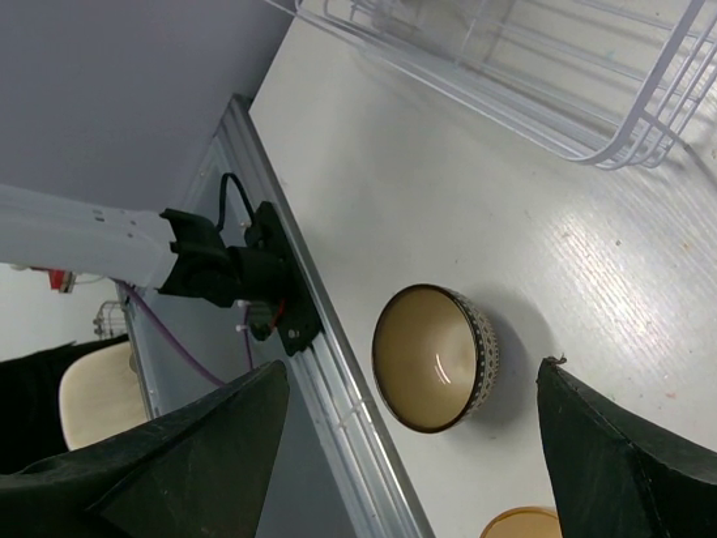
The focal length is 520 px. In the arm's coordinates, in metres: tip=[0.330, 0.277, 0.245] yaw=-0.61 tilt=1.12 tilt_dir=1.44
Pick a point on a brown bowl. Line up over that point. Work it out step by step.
Brown bowl: at (434, 345)
Where the gripper would land: (681, 355)
Error right in the image ≈ -0.194 m
Error up in the image ≈ 0.003 m
Image right, in the arm's axes = (cos(yaw), sin(yaw)) = (cos(-0.61), sin(-0.61)) = (0.820, -0.573)
Image up, in the arm's axes = (-sin(yaw), cos(yaw)) = (0.573, 0.820)
Move = error right × image right + error up × image up = -0.194 × (0.820, -0.573) + 0.003 × (0.573, 0.820) = (-0.157, 0.114) m
Goal = tip + move = (0.330, 0.277) + (-0.157, 0.114) = (0.173, 0.391) m
Length of the move = √((-0.157)² + 0.114²) = 0.194 m
Lined up already (within 0.02 m)? 0.194 ≥ 0.02, so no
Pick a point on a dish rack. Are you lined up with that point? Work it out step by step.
Dish rack: at (602, 81)
Where the gripper would land: (681, 355)
Error right in the image ≈ -0.045 m
Error up in the image ≈ 0.187 m
Image right, in the arm's axes = (cos(yaw), sin(yaw)) = (cos(-0.61), sin(-0.61)) = (0.820, -0.573)
Image up, in the arm's axes = (-sin(yaw), cos(yaw)) = (0.573, 0.820)
Move = error right × image right + error up × image up = -0.045 × (0.820, -0.573) + 0.187 × (0.573, 0.820) = (0.070, 0.179) m
Goal = tip + move = (0.330, 0.277) + (0.070, 0.179) = (0.400, 0.456) m
Length of the move = √(0.070² + 0.179²) = 0.192 m
Lined up (within 0.02 m)? 0.192 ≥ 0.02, so no
